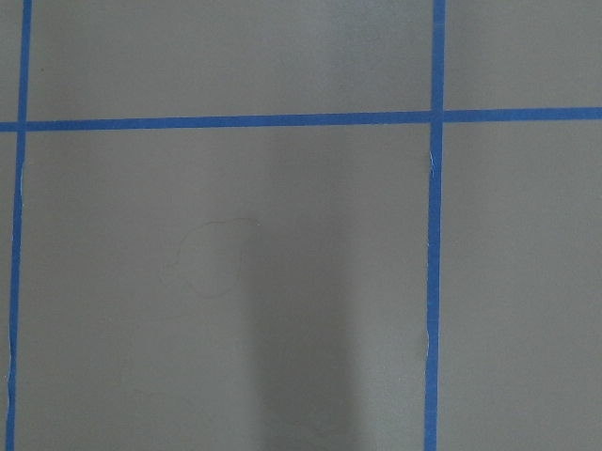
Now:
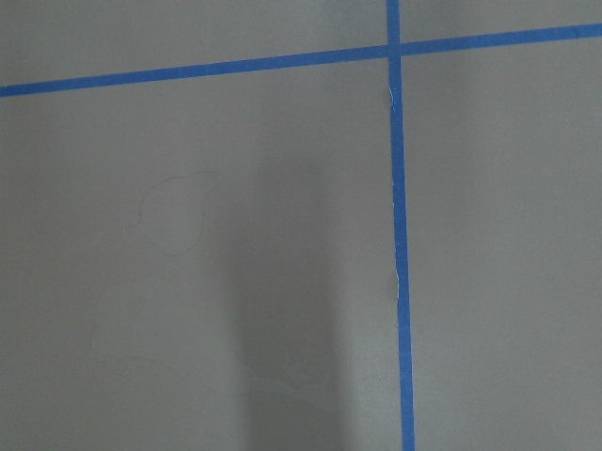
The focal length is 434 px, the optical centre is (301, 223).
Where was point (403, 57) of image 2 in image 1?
[444, 124]
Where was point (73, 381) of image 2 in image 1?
[100, 413]
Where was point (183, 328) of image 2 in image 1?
[213, 369]
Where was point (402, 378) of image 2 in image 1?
[426, 435]
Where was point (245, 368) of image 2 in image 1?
[272, 414]
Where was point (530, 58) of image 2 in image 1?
[568, 134]
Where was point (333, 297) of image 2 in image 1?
[363, 350]
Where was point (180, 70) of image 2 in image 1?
[226, 120]
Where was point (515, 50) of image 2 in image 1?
[555, 125]
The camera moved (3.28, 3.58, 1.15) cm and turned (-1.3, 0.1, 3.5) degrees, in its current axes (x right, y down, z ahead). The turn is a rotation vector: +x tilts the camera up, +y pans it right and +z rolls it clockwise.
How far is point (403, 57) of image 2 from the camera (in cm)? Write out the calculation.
Match in image 1: (444, 124)
Lens distortion: small
Without the rotation = (444, 124) rotated by (1.3, -0.1, -3.5) degrees = (437, 105)
Parallax in y = 105 - 57 = 48 px
Pixels from centre = 105 - 223 = -118 px
Depth = (focal length * move down - pixels from centre * move ahead) / parallax = (434 * 3.58 - (-118) * 1.15) / 48 = (1553.72 - (-135.7)) / 48 = 1689.42 / 48 = 35.2 cm
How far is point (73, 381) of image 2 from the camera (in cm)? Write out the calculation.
Match in image 1: (100, 413)
Lens distortion: small
Without the rotation = (100, 413) rotated by (1.3, -0.1, -3.5) degrees = (113, 413)
Parallax in x = 113 - 73 = 40 px
Pixels from centre = 113 - 301 = -188 px
Depth = (focal length * move right - pixels from centre * move ahead) / parallax = (434 * 3.28 - (-188) * 1.15) / 40 = (1423.52 - (-216.2)) / 40 = 1639.72 / 40 = 41.0 cm
